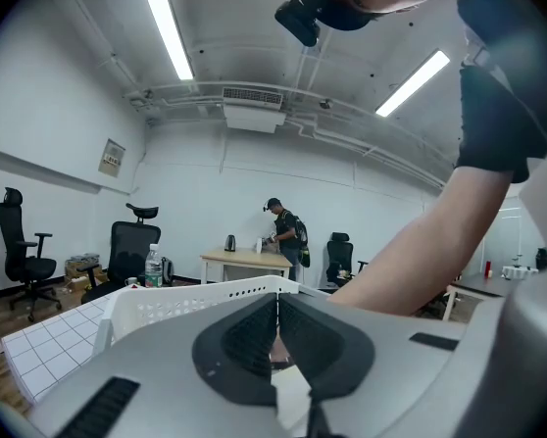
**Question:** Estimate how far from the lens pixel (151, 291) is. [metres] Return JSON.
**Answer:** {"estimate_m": 0.18}

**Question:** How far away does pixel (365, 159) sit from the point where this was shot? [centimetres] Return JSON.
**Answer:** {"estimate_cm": 294}

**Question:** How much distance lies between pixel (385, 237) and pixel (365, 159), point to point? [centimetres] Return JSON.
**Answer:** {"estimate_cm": 185}

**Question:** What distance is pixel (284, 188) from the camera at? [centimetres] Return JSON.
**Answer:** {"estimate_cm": 269}

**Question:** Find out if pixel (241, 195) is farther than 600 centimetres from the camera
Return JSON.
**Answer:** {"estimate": false}

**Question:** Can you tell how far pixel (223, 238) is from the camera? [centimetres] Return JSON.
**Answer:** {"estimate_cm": 252}

